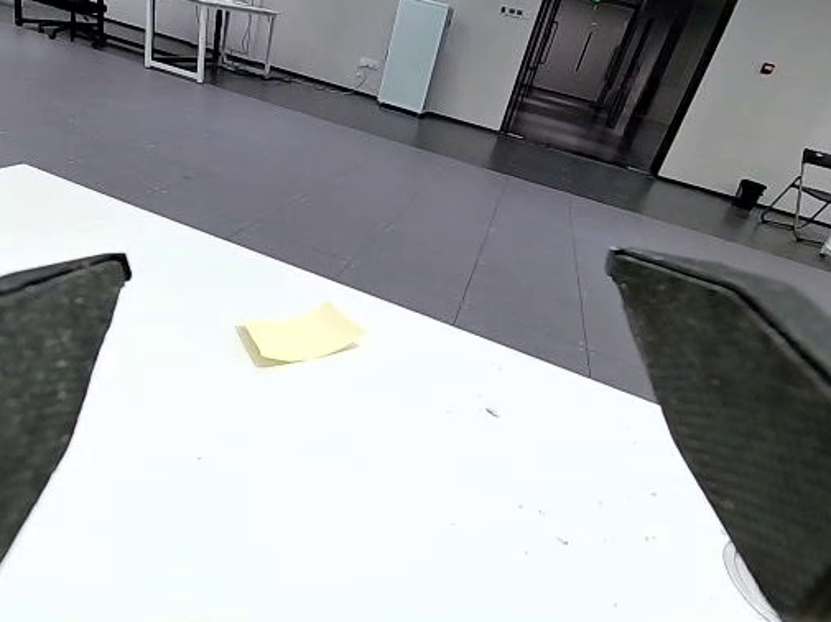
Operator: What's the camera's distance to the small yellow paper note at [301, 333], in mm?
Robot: 398
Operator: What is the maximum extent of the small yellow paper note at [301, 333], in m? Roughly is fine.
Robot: 0.09
